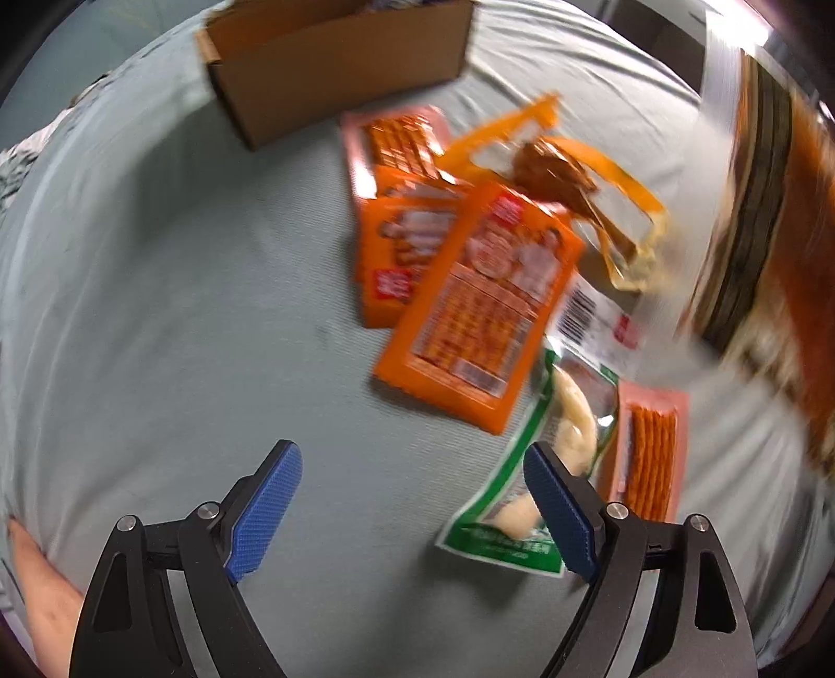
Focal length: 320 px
> Could you tell me the width of the large orange bag at [462, 349]? Tell me briefly.
About 6.1 centimetres across.
> How far from the camera would you say the large orange bag at [462, 349] is? Tell me briefly.
Roughly 14.1 centimetres from the viewpoint.
